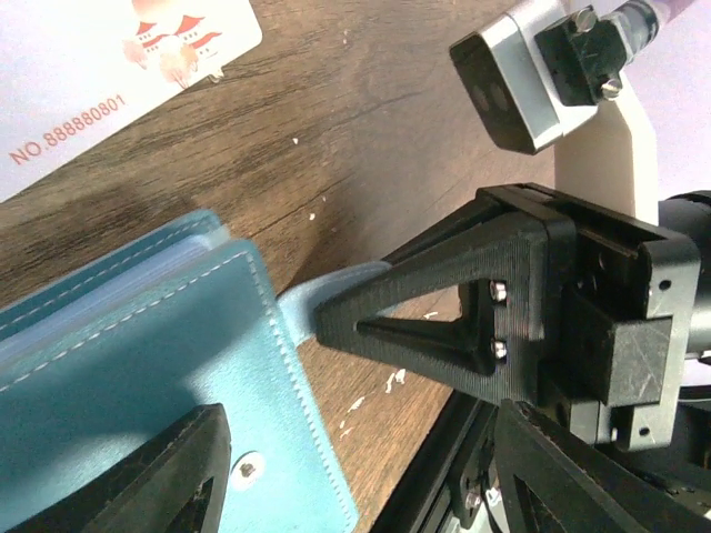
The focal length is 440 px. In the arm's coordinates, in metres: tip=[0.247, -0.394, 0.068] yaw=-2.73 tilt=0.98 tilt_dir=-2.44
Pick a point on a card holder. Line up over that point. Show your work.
Card holder: pixel (171, 327)
Going straight down, the gripper lands at: (255, 388)
Error right in the picture ≈ -0.020 m
Error up in the picture ≈ 0.023 m
Picture right, in the arm's axes = (cos(yaw), sin(yaw)) = (cos(-2.73), sin(-2.73)) = (-0.916, -0.400)
Picture up, in the arm's axes = (-sin(yaw), cos(yaw)) = (0.400, -0.916)
Move = error right × picture right + error up × picture up = -0.020 × (-0.916, -0.400) + 0.023 × (0.400, -0.916) = (0.028, -0.013) m
Goal = tip + move = (0.247, -0.394) + (0.028, -0.013) = (0.275, -0.407) m
Distance to move = √(0.028² + (-0.013)²) = 0.031 m
Already lined up (within 0.02 m)? 0.031 ≥ 0.02, so no
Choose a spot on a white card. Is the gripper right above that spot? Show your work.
White card: pixel (90, 66)
Going straight down, the gripper lands at: (255, 388)
Error right in the picture ≈ -0.022 m
Error up in the picture ≈ 0.079 m
Picture right, in the arm's axes = (cos(yaw), sin(yaw)) = (cos(-2.73), sin(-2.73)) = (-0.916, -0.400)
Picture up, in the arm's axes = (-sin(yaw), cos(yaw)) = (0.400, -0.916)
Move = error right × picture right + error up × picture up = -0.022 × (-0.916, -0.400) + 0.079 × (0.400, -0.916) = (0.052, -0.064) m
Goal = tip + move = (0.247, -0.394) + (0.052, -0.064) = (0.299, -0.458) m
Distance to move = √(0.052² + (-0.064)²) = 0.082 m
Lined up (within 0.02 m)? 0.082 ≥ 0.02, so no
